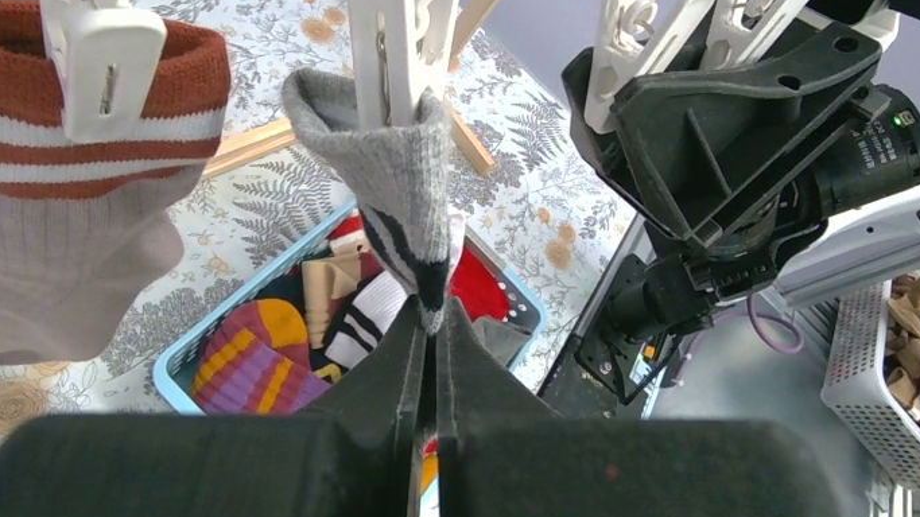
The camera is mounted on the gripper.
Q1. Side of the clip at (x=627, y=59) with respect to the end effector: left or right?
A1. Right

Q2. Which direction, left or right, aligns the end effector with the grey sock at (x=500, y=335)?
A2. Right

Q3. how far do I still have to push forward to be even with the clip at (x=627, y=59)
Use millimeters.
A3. 75 mm

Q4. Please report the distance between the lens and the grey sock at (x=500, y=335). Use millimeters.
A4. 469 mm

